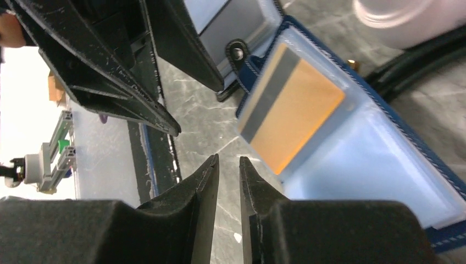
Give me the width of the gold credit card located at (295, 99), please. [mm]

~54 mm.

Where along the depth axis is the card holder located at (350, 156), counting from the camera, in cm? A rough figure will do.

~14 cm.

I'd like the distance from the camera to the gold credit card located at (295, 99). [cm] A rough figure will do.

~16 cm.

